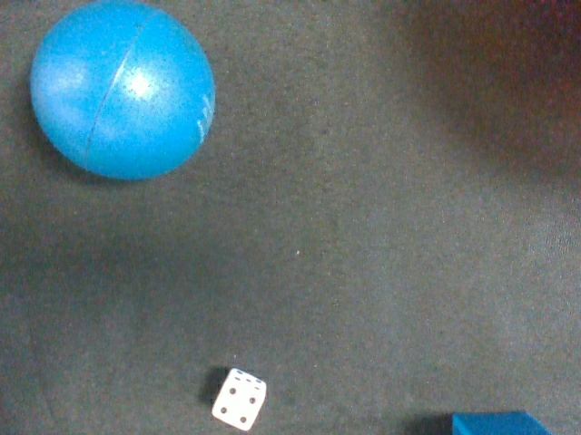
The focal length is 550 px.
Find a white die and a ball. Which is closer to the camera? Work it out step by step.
White die: at (241, 398), depth ≈ 21.7 cm
Ball: at (122, 88), depth ≈ 17.3 cm
Depths: 17.3 < 21.7
Closer: ball
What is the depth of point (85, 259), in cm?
23.3
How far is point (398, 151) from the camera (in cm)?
23.1
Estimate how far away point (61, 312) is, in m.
0.233
